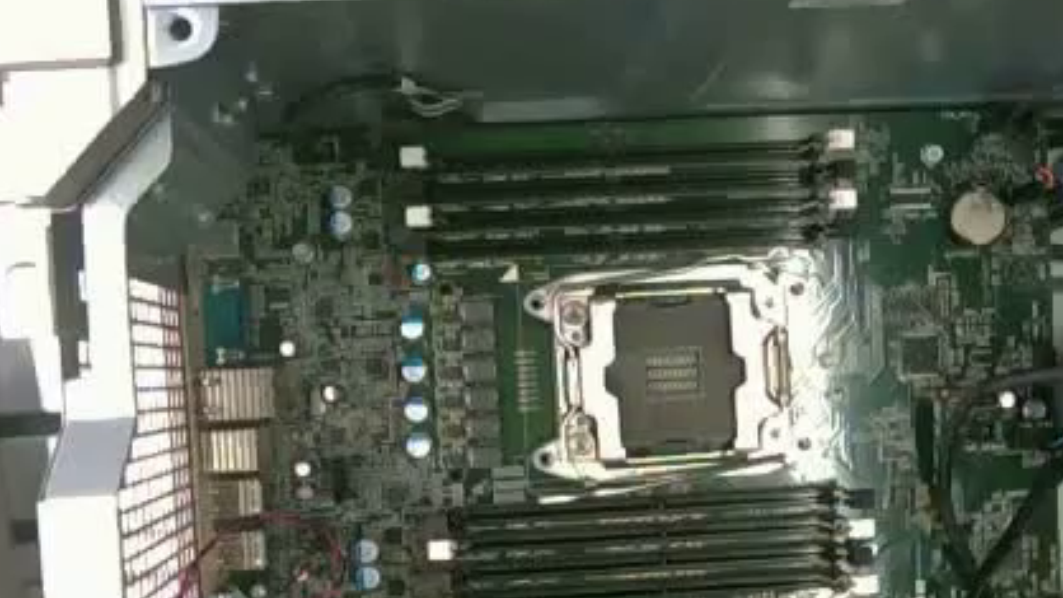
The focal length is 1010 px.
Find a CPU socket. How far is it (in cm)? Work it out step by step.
Position in the image: (670, 357)
Edge pixels: (557, 378), (788, 364)
Size in pixels = sqrt((788 - 557)**2 + (378 - 364)**2) = 231 px
Real size ~ 8.4 cm
Depth = focal length * real size / size in pixels = 1010 * 8.4 / 231 = 36.7 cm
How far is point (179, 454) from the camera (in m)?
0.311
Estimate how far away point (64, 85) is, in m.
0.208
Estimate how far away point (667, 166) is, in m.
0.357
